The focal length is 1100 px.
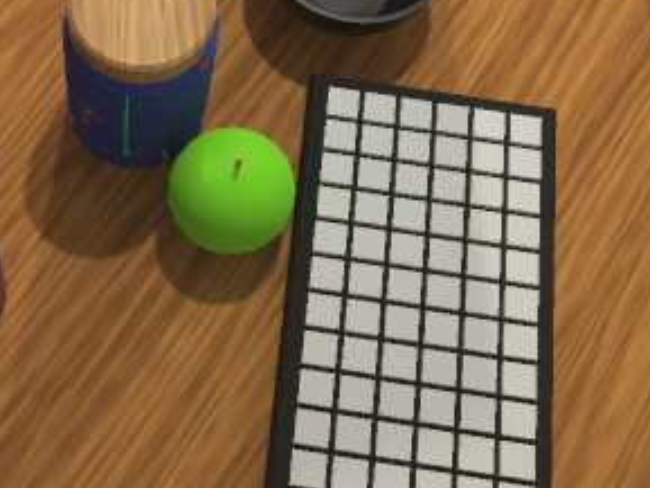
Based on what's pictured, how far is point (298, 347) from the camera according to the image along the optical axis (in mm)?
530

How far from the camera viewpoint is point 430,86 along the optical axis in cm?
60.9

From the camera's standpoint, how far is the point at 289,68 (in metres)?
0.598

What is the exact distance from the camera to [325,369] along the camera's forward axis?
52.9cm

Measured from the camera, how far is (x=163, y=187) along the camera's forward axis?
1.839 feet

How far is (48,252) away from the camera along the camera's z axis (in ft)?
1.762

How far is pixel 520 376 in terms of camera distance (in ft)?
1.781
